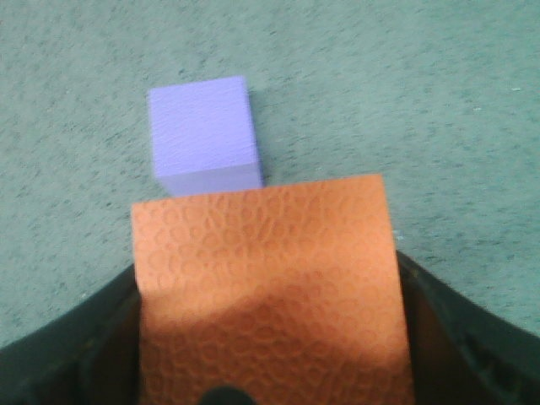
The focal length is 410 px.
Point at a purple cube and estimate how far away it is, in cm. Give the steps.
Position in the image: (204, 135)
Edges: (151, 146), (254, 130)
Apparent span = √((254 - 151)² + (146 - 130)²) = 104 px
Physical span ≈ 6.1 cm
Depth = focal length · physical span / apparent span = 410 · 6.1 / 104 = 24.0 cm
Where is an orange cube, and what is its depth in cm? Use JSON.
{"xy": [266, 278], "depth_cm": 9.4}
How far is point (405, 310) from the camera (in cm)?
9.7
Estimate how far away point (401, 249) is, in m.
0.277
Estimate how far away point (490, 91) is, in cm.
30.9
